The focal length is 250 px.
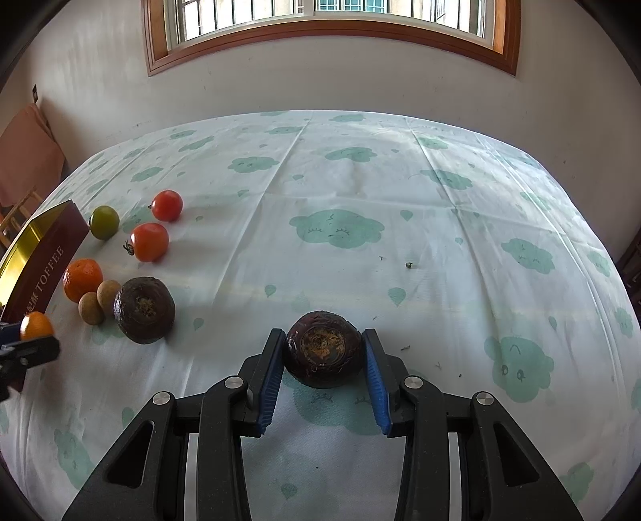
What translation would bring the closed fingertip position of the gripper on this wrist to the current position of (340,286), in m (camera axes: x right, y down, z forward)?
(0.011, -0.027, 0.022)

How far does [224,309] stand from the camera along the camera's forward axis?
141 millimetres

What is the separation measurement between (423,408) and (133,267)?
0.725 ft

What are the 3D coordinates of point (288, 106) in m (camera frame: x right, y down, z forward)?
(-0.125, -0.627, 0.782)

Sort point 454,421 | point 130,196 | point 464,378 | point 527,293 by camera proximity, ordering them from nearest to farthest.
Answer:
1. point 454,421
2. point 464,378
3. point 527,293
4. point 130,196

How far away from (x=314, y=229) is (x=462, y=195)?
6.64 inches

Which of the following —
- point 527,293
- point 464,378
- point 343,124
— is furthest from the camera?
point 343,124

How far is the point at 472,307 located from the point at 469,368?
0.140 feet

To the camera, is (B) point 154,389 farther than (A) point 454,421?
Yes

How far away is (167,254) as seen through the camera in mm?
173

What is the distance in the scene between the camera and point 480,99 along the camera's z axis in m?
0.587

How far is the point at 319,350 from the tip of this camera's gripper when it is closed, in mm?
26

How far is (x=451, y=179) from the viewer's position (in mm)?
246

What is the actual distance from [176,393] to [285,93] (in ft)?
3.191

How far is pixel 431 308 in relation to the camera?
0.139 meters

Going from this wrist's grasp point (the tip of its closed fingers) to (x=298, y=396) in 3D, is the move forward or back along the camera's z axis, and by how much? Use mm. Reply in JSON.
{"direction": "back", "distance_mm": 20}

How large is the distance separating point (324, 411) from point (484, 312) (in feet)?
0.384

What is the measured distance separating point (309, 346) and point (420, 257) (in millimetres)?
107

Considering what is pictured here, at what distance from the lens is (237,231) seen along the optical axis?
187 mm

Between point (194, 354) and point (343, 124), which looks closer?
point (194, 354)

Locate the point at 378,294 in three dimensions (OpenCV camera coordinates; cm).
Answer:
(3.5, 1.4, 14.7)

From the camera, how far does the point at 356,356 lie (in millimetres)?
105

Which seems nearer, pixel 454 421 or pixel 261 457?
pixel 454 421

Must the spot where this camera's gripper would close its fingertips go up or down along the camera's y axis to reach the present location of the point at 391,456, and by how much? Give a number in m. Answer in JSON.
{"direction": "down", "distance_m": 0.049}

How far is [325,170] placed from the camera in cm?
24.9

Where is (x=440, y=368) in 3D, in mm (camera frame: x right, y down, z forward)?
(64, 52, 115)

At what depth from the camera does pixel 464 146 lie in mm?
331
